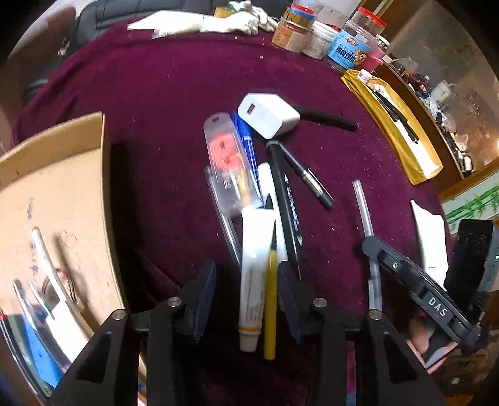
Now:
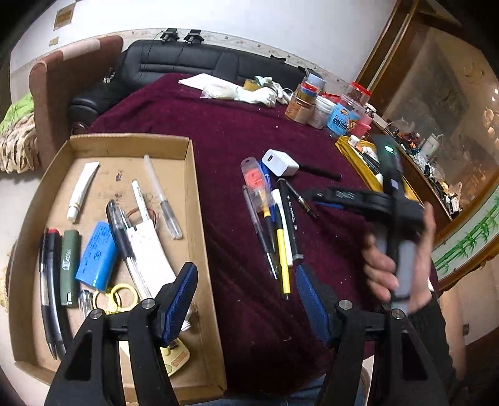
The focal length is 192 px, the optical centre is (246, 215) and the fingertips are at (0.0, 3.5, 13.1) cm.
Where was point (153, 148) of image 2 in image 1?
[59, 148]
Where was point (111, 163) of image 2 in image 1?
[22, 188]
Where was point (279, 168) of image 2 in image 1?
[267, 127]
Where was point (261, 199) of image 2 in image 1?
[236, 194]
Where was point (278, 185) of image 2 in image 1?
[268, 156]
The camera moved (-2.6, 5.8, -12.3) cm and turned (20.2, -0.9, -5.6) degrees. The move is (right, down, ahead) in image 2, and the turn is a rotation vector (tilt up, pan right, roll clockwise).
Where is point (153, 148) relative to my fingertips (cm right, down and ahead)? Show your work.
Match in image 1: (59, 148)
Lens distortion: too large to triangulate
Depth by eye: about 24.5 cm
Right of the camera: about -13.6 cm
Down from the camera: about -9.7 cm
Offset = (right, down, depth) - fingertips = (-13.6, -9.7, 24.5) - (0.0, 3.5, 13.1) = (-13.6, -13.2, 11.4) cm
Is that point where the fingertips would close? no
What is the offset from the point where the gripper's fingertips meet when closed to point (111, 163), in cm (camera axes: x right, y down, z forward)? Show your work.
Match in image 1: (22, 188)
Lens distortion: too large to triangulate
Depth by eye: about 22.3 cm
Right of the camera: about -19.9 cm
Down from the camera: about -7.7 cm
Offset = (right, down, depth) - fingertips = (-19.9, -7.7, 22.3) - (0.0, 3.5, 13.1) = (-19.9, -11.2, 9.2) cm
Is that point where the fingertips would close? no
